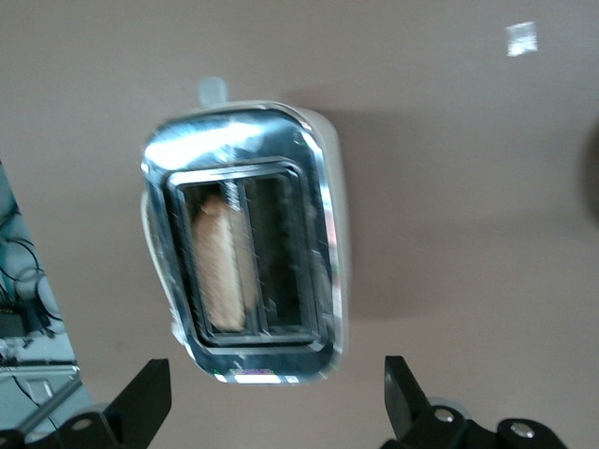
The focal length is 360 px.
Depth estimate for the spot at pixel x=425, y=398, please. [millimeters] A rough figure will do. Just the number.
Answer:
117
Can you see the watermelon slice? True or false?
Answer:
false
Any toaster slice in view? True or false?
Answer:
true
